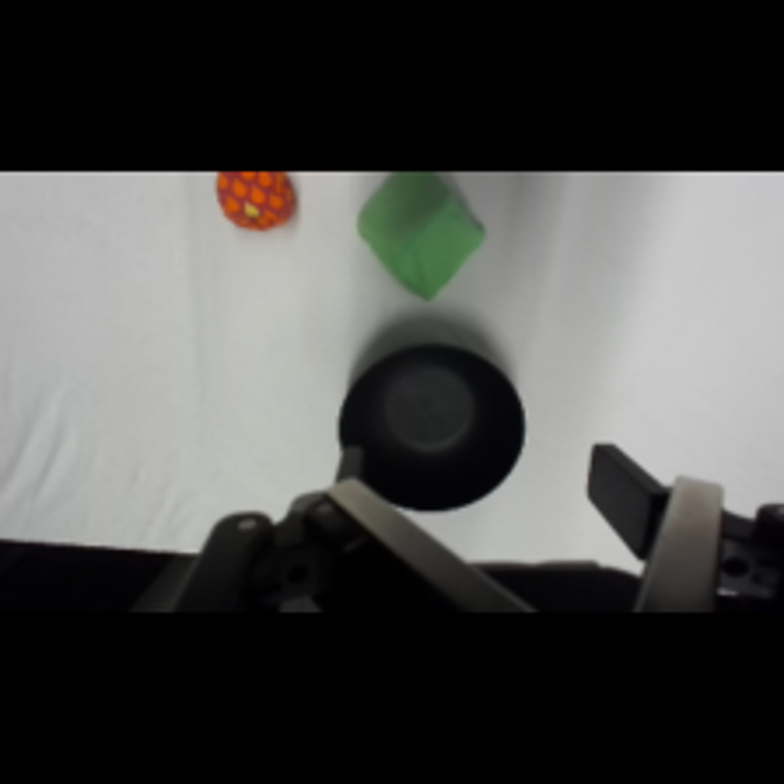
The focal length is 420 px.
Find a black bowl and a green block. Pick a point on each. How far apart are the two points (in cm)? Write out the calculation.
Black bowl: at (439, 428), depth ~ 46.3 cm
Green block: at (414, 225), depth ~ 35.6 cm
Gap in the image plane ~ 18.2 cm
Depth gap = 46.3 - 35.6 = 10.7 cm
Total distance = sqrt(gap in the image plane**2 + depth gap**2) = sqrt(18.2**2 + 10.7**2) = 21.1 cm
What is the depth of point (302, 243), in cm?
40.2
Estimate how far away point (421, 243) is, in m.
0.360
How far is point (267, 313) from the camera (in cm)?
42.5
